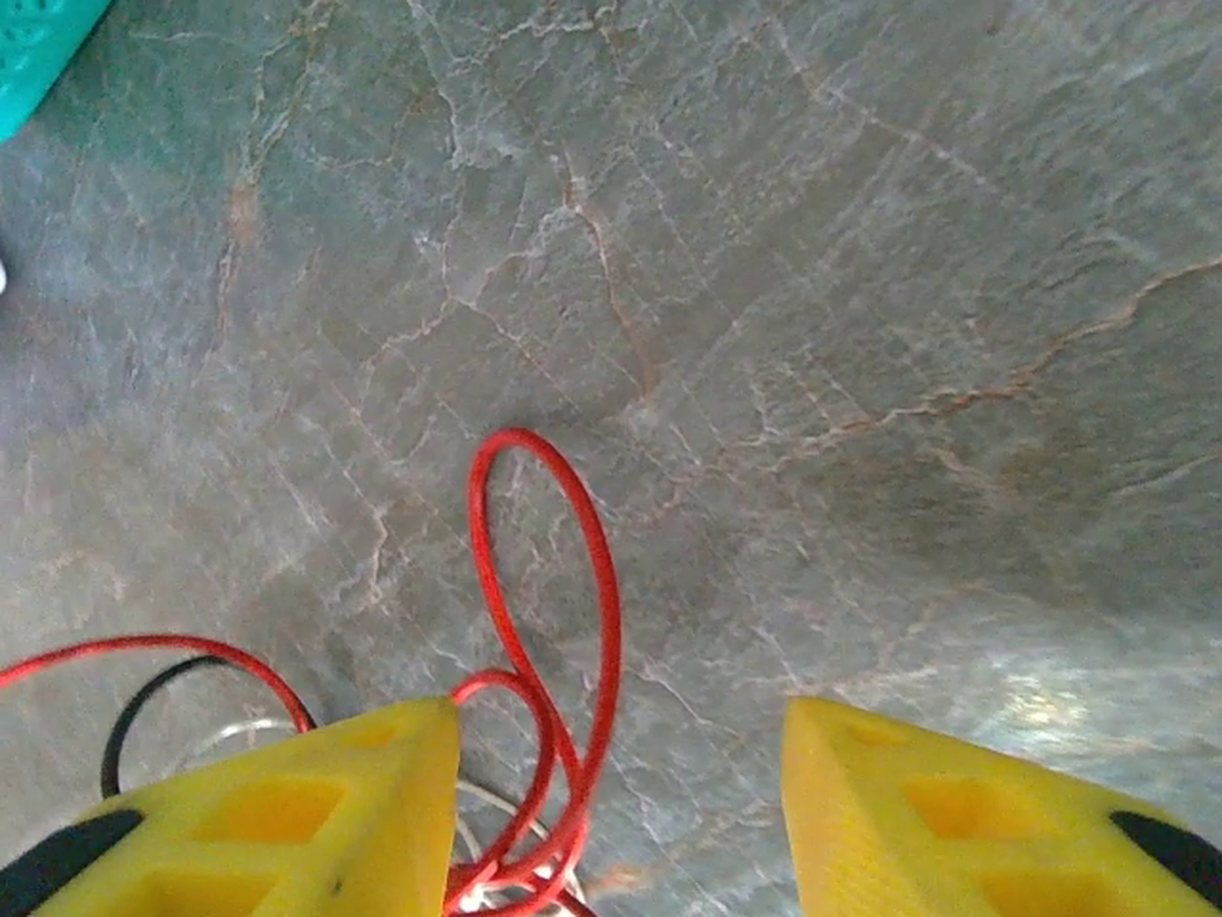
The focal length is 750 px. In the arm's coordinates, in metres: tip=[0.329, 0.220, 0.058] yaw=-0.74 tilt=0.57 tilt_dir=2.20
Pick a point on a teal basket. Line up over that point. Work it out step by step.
Teal basket: at (44, 33)
Going straight down, the gripper lands at: (746, 593)
Offset right in the picture ≈ -0.147 m
Offset up in the picture ≈ 0.093 m
Picture right, in the arm's axes = (cos(yaw), sin(yaw)) = (cos(-0.74), sin(-0.74)) = (0.738, -0.674)
Picture up, in the arm's axes = (-sin(yaw), cos(yaw)) = (0.674, 0.738)
Move = offset right × picture right + offset up × picture up = -0.147 × (0.738, -0.674) + 0.093 × (0.674, 0.738) = (-0.046, 0.168) m
New position = tip + move = (0.329, 0.220) + (-0.046, 0.168) = (0.283, 0.388) m
Distance to move = √((-0.046)² + 0.168²) = 0.174 m
Lined up before the move (within 0.02 m)? 0.174 ≥ 0.02, so no
